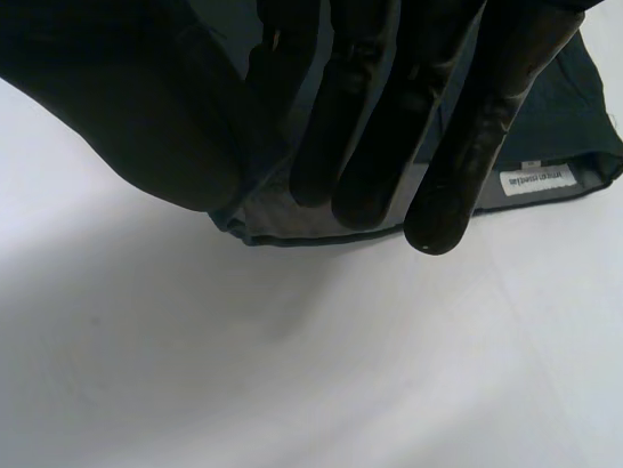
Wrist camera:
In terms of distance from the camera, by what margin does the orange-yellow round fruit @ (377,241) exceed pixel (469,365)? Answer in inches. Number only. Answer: no orange-yellow round fruit in view
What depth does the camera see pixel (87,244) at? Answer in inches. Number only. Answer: 7.8
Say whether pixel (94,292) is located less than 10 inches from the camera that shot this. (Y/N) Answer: Y
